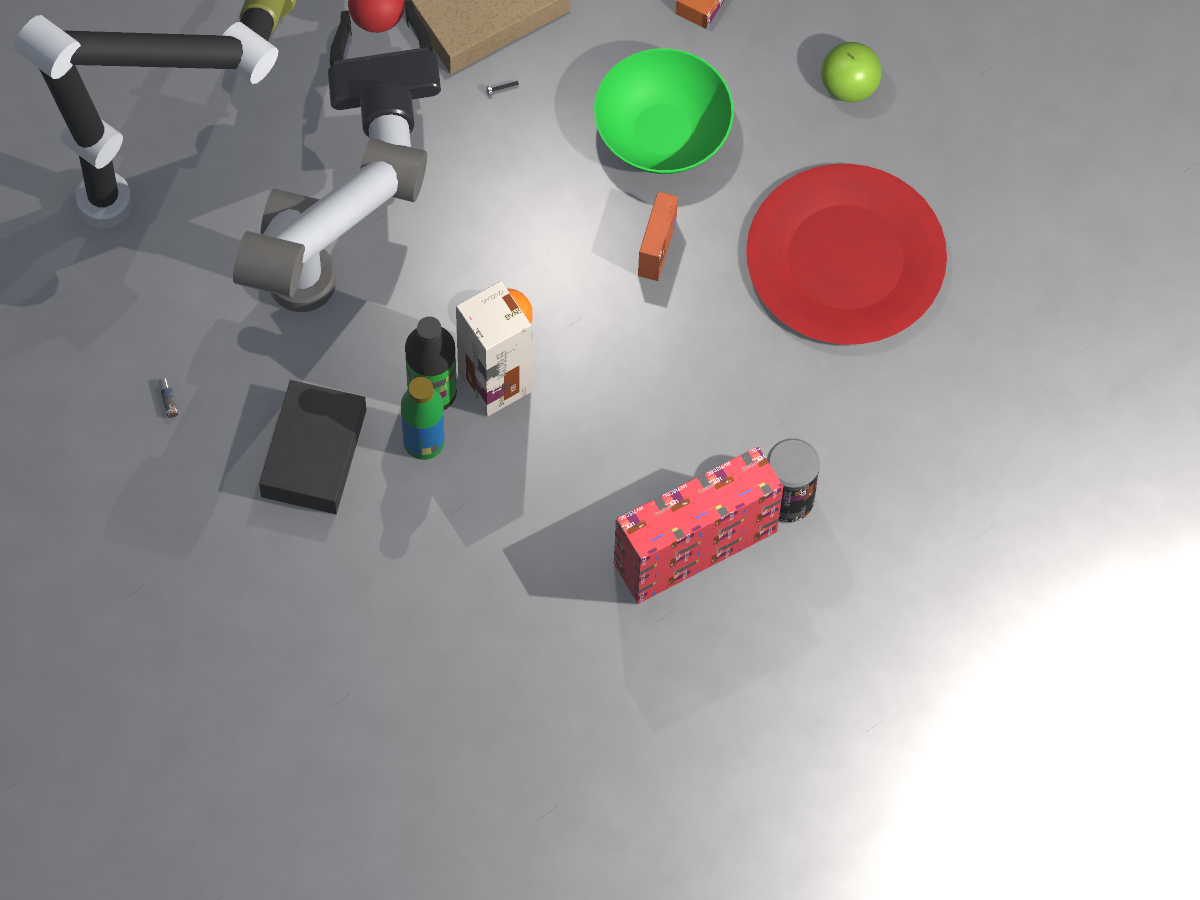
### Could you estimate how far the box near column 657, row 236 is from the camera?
5.61m

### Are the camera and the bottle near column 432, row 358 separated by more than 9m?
Nope

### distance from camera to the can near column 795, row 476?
5.43m

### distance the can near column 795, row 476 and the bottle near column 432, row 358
0.47m

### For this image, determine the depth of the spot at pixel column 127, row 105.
5.75m

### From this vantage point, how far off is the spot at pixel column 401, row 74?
5.63m

